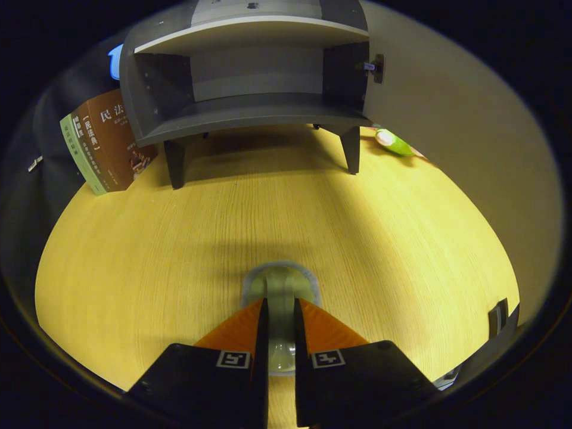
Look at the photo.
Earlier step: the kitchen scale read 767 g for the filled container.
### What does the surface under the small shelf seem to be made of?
Light-coloured wood

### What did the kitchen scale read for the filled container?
The kitchen scale read 767 g.

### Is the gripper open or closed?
The gripper looks nearly closed, with its two fingers close together.

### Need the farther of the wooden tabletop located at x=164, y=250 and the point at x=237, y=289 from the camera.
Farther: the wooden tabletop located at x=164, y=250

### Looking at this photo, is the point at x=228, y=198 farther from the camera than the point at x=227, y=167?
No

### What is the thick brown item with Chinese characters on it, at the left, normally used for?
It is a book, normally used for reading.

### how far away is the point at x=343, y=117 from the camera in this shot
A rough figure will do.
Somewhere near 27 centimetres.

